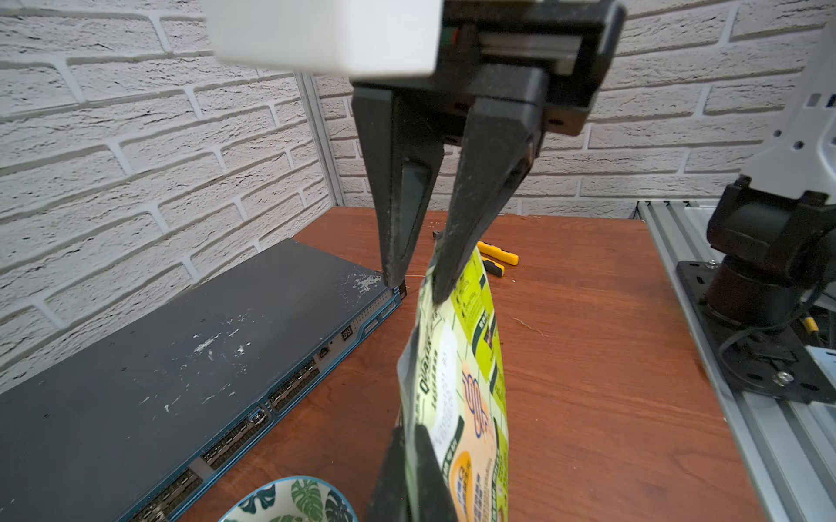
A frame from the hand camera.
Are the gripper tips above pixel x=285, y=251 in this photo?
No
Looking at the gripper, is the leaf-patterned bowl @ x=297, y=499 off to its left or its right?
Left
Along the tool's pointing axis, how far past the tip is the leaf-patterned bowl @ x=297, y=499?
0.062 metres
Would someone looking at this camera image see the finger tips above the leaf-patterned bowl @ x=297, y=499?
Yes
